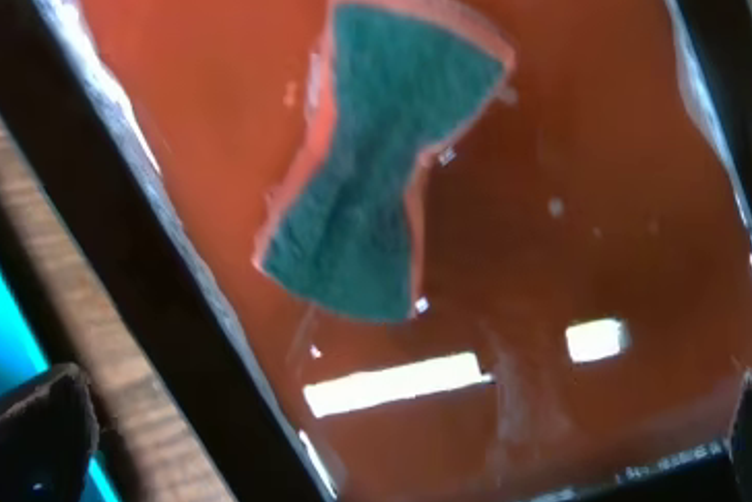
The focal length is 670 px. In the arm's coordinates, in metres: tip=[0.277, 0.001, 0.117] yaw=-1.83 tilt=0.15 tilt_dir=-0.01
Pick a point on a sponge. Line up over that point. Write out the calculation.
Sponge: pixel (368, 162)
Where the gripper would land: (424, 175)
Offset right in the image ≈ -0.015 m
Offset up in the image ≈ 0.007 m
Image right, in the arm's axes = (cos(yaw), sin(yaw)) = (cos(-1.83), sin(-1.83)) = (-0.256, -0.967)
Image up, in the arm's axes = (-sin(yaw), cos(yaw)) = (0.967, -0.256)
Move = offset right × image right + offset up × image up = -0.015 × (-0.256, -0.967) + 0.007 × (0.967, -0.256) = (0.011, 0.013) m
Goal = tip + move = (0.277, 0.001) + (0.011, 0.013) = (0.288, 0.014) m
Distance to move = √(0.011² + 0.013²) = 0.017 m
Lined up to begin with (within 0.02 m)? 0.017 < 0.02, so yes
